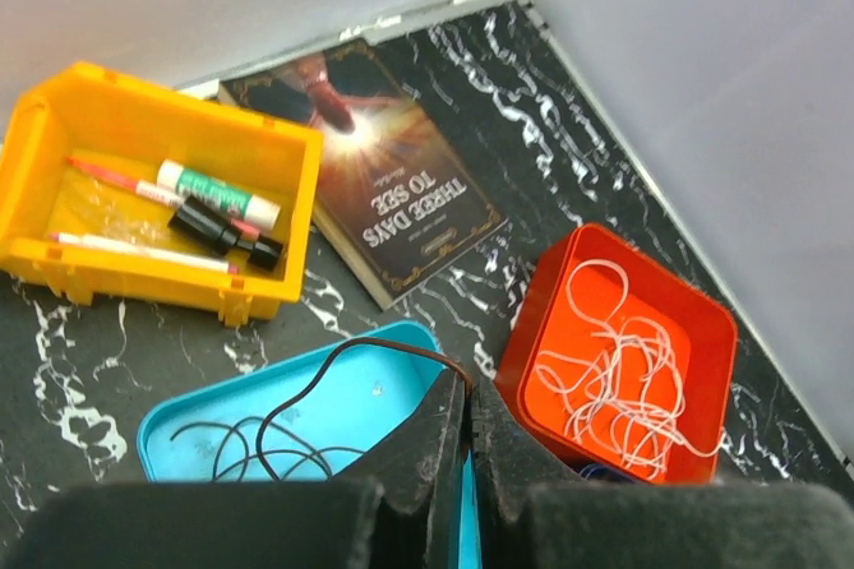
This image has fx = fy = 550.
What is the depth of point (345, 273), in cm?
42.3
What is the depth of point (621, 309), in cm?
52.3
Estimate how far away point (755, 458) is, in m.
0.547
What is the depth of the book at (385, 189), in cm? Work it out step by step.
Physical size ≈ 20.7 cm
Edge pixels: (289, 62), (444, 266)
Size in the image = √((444 − 289)² + (266 − 62)²) = 256 px
Distance from the camera = focal length × physical size ÷ size in the image = 550 × 20.7 ÷ 256 = 44.5 cm
